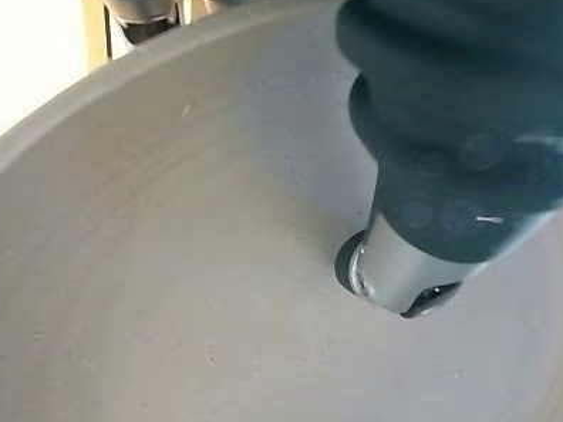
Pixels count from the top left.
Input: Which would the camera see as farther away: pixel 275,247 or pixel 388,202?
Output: pixel 275,247
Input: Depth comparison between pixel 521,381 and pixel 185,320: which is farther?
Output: pixel 521,381
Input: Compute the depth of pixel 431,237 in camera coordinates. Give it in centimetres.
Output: 8 cm
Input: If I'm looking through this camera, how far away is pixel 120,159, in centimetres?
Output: 8 cm
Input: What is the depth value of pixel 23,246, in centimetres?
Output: 9 cm
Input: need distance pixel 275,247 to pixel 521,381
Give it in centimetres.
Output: 11 cm
